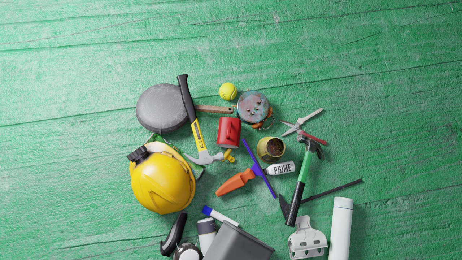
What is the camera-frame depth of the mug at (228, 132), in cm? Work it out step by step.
Edge pixels: (231, 117), (227, 148)
True size parallel to the image plane: about 10.9 cm
Size in the image = sqrt((231 - 227)^2 + (148 - 117)^2) = 31 px
Focal length: about 330 px
Depth = focal length * true size / size in the image = 330 * 10.9 / 31 = 116.0 cm
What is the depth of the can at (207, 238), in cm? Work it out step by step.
Edge pixels: (200, 219), (204, 255)
True size parallel to the image plane: about 12.0 cm
Size in the image = sqrt((204 - 200)^2 + (255 - 219)^2) = 36 px
Depth = focal length * true size / size in the image = 330 * 12.0 / 36 = 110.0 cm
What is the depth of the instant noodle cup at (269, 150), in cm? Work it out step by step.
Edge pixels: (256, 149), (285, 149)
True size parallel to the image plane: about 10.2 cm
Size in the image = 285 - 256 = 29 px
Depth = focal length * true size / size in the image = 330 * 10.2 / 29 = 116.1 cm
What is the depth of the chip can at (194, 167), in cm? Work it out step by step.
Edge pixels: (149, 136), (202, 175)
True size parallel to the image plane: about 22.8 cm
Size in the image = sqrt((202 - 149)^2 + (175 - 136)^2) = 66 px
Depth = focal length * true size / size in the image = 330 * 22.8 / 66 = 114.0 cm
